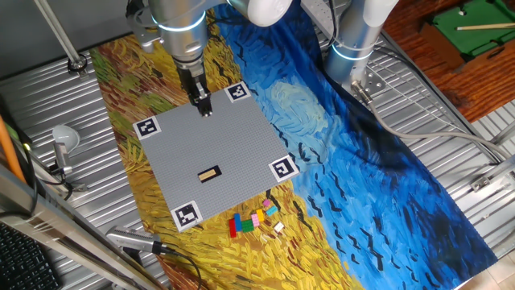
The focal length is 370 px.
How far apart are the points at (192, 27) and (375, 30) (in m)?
0.54
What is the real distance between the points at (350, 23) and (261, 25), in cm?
42.3
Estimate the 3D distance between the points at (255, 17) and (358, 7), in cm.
41.3
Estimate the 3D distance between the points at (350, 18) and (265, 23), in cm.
41.6
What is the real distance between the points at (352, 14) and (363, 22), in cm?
3.7
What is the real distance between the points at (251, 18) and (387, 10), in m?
0.46
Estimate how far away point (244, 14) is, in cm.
65.6
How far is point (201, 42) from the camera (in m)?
0.74
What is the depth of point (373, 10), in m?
0.91
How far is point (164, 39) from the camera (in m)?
0.72
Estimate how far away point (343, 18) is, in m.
1.01
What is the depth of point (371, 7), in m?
0.90
